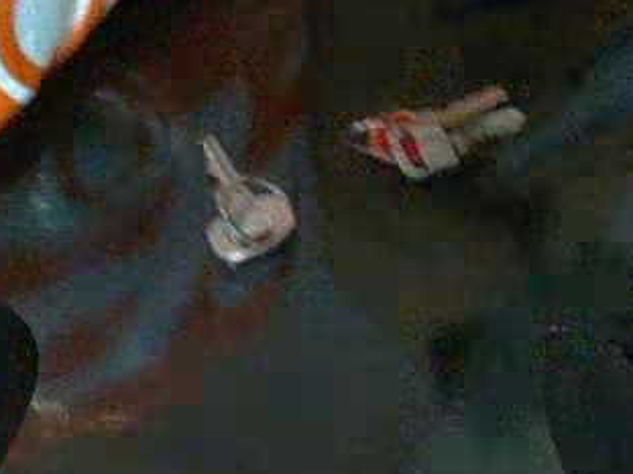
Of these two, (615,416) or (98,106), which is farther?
(98,106)

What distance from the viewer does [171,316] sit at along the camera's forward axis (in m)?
0.264

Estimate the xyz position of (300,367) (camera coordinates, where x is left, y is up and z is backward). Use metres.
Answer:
(0.005, -0.040, -0.254)

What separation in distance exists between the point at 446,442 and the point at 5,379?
17.1 centimetres

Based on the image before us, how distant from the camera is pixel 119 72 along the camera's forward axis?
0.319m

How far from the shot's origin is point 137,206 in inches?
11.29

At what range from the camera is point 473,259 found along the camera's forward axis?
272 mm

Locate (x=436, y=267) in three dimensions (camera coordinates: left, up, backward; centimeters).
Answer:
(-3.7, -1.0, -27.0)

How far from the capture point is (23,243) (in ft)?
0.920

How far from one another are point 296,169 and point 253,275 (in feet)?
0.145

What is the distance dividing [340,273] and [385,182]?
39mm

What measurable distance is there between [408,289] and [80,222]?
0.114 meters

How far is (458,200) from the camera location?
0.928 ft

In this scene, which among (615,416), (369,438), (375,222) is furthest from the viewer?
(375,222)

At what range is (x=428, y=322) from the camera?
0.855 ft

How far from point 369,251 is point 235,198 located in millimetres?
50

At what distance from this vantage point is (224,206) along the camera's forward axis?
28.4 cm

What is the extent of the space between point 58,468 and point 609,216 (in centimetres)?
18.9

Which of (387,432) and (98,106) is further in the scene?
(98,106)

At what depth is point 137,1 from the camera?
339 mm

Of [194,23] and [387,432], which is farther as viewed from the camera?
[194,23]

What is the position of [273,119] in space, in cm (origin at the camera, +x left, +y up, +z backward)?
(1.6, 4.3, -30.5)

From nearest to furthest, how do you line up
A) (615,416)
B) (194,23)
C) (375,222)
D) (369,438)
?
(615,416) < (369,438) < (375,222) < (194,23)
